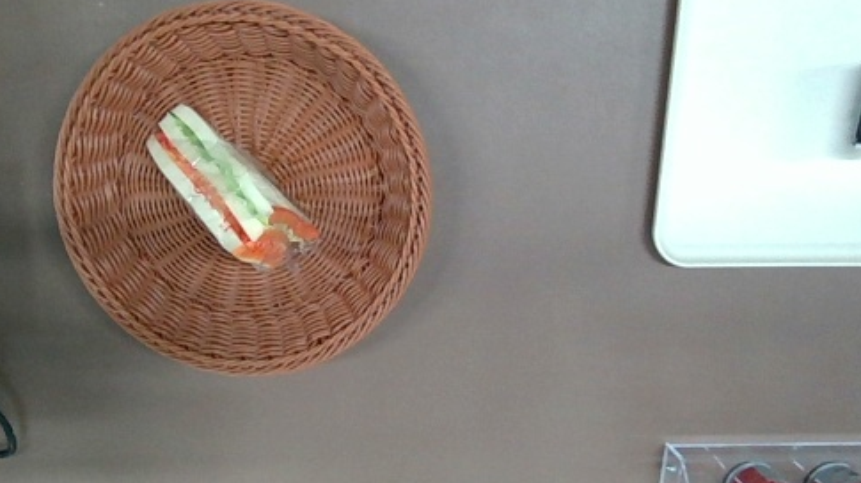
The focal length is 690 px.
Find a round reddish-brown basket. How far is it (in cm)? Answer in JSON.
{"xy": [363, 197], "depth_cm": 57.9}
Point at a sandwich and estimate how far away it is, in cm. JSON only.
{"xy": [233, 187], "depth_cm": 48.4}
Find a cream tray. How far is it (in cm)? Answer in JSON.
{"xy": [767, 110], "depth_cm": 58.2}
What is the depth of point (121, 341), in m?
0.624
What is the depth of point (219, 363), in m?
0.574
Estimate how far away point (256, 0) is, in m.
0.497
